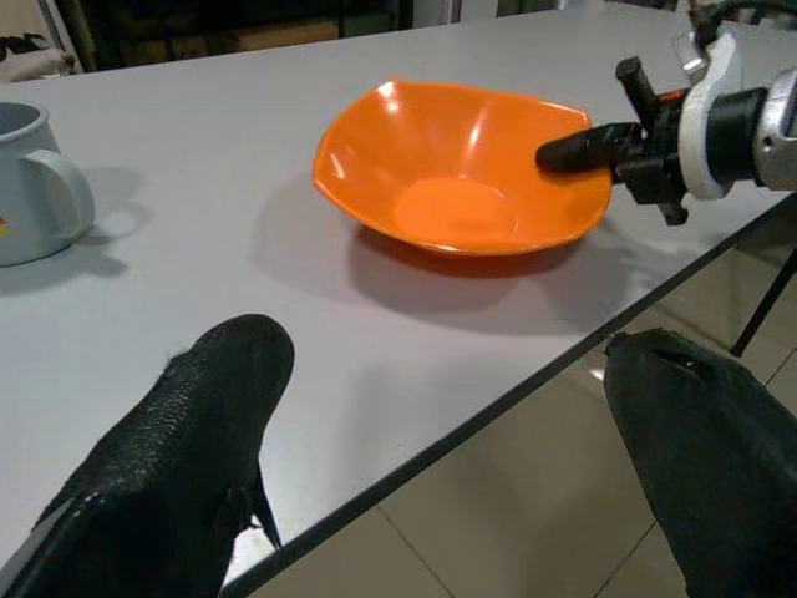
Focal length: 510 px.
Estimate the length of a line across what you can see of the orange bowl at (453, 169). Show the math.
Physical size ≈ 18.3 cm
Endpoints: (318, 150), (609, 192)
Size in pixels = √((609 − 318)² + (192 − 150)²) = 294 px
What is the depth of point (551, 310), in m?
0.30
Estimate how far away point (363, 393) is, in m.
0.25
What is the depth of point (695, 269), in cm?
36.0
